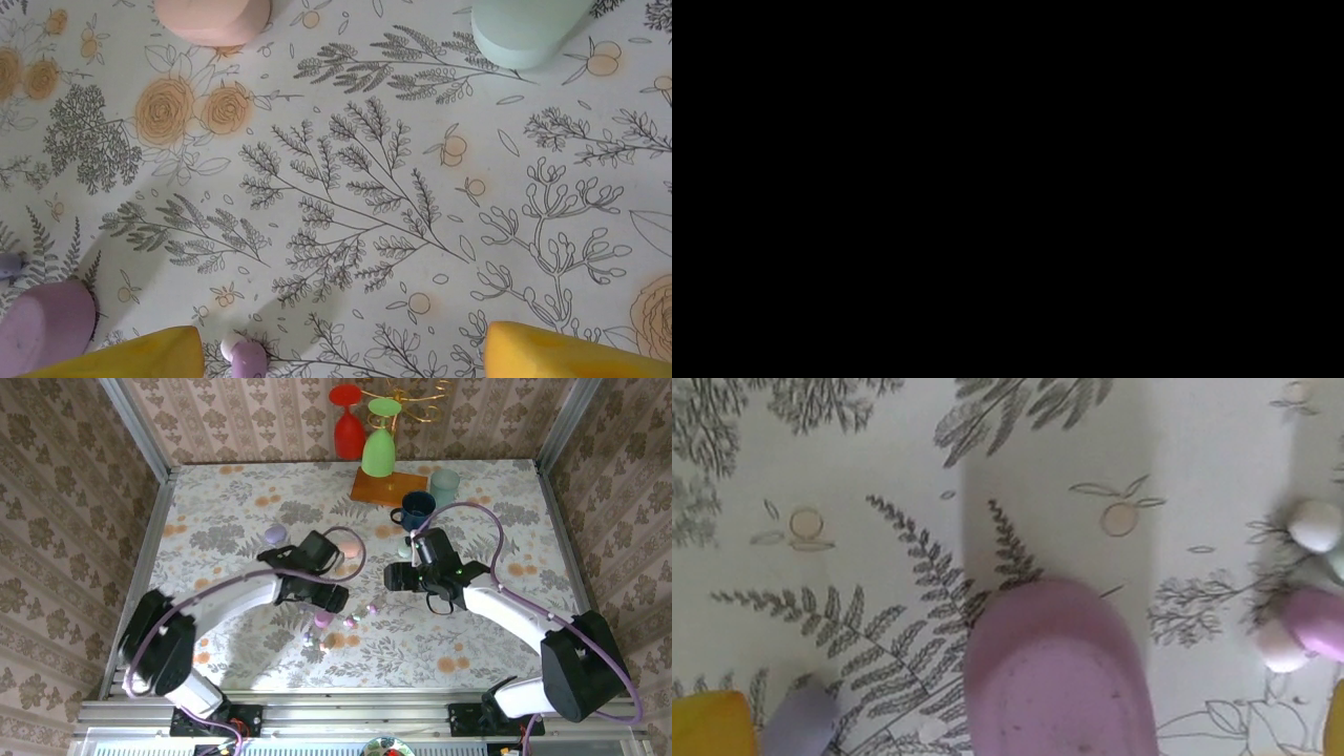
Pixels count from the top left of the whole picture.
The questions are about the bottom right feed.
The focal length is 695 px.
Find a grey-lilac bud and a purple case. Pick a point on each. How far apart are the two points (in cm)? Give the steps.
Grey-lilac bud: pixel (802, 730), depth ≈ 15.4 cm
Purple case: pixel (1062, 742), depth ≈ 14.1 cm
Gap in the image plane ≈ 5.7 cm
Depth gap = 15.4 − 14.1 = 1.3 cm
Total distance = √(gap in the image plane² + depth gap²) = √(5.7² + 1.3²) = 5.8 cm
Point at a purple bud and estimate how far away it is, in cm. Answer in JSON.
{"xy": [1323, 622], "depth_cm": 15.7}
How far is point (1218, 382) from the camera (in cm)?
16.4
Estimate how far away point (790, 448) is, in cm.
16.0
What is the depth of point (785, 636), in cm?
16.4
